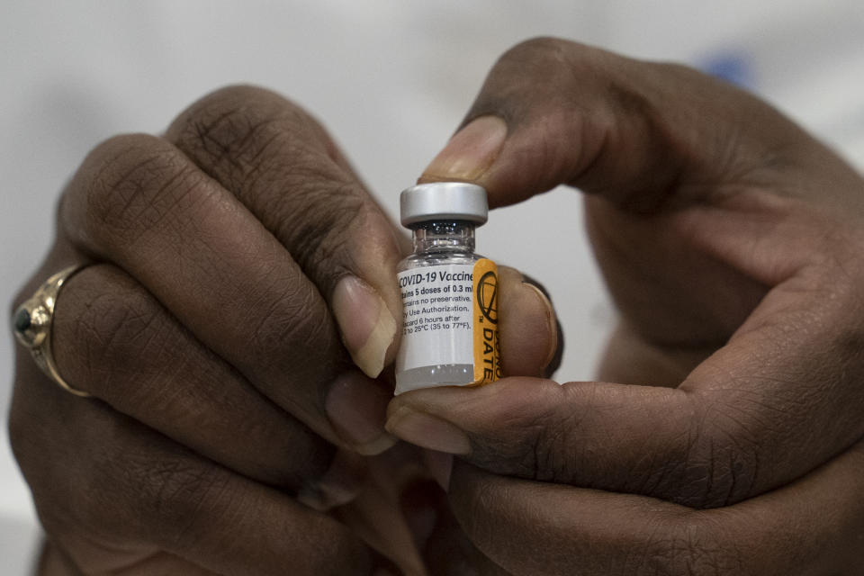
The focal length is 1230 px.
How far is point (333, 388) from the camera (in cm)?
21.1
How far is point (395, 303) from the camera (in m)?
0.201
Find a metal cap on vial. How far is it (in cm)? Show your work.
Position in the image: (443, 202)
Endpoints: (399, 204), (486, 202)
Size in the image = √((486 - 399)² + (204 - 202)²) = 87 px
Actual size ≈ 1.4 cm
Distance from the camera = focal length × actual size / size in the image = 1230 × 1.4 / 87 = 19.8 cm
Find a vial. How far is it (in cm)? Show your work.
Position in the image: (445, 292)
Endpoints: (444, 182), (449, 385)
Size in the image = √((449 - 444)² + (385 - 182)²) = 203 px
Actual size ≈ 3.3 cm
Distance from the camera = focal length × actual size / size in the image = 1230 × 3.3 / 203 = 20.0 cm
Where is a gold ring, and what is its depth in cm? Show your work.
Position in the image: (41, 324)
Endpoints: (42, 284), (49, 377)
Size in the image = √((49 - 42)² + (377 - 284)²) = 93 px
Actual size ≈ 1.7 cm
Distance from the camera = focal length × actual size / size in the image = 1230 × 1.7 / 93 = 22.5 cm
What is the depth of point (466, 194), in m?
0.202
